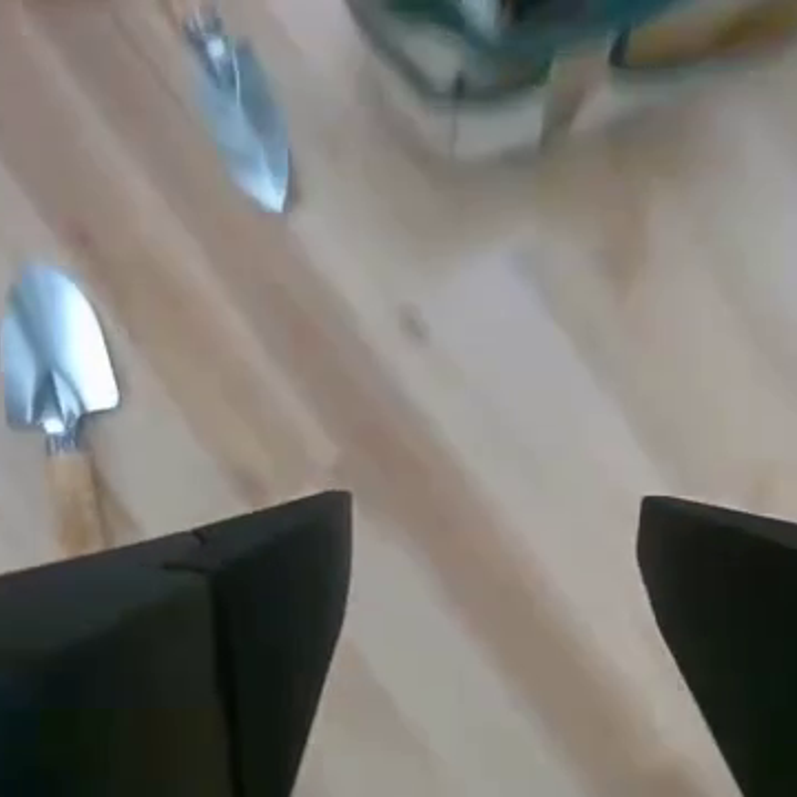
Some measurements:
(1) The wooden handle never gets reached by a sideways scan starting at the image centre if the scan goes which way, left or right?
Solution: right
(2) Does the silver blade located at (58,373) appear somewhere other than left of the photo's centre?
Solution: no
